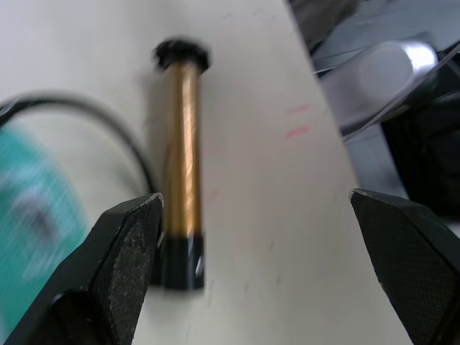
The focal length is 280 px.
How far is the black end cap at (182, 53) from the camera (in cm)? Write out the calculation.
Physical span ≈ 4.0 cm
Opposite edges: (154, 52), (208, 55)
Span in the image = √((208 - 154)² + (55 - 52)²) = 54 px
Depth = focal length × physical span / span in the image = 280 × 4.0 / 54 = 20.7 cm
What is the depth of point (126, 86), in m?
0.23
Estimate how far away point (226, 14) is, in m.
0.26
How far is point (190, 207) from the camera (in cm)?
19.2
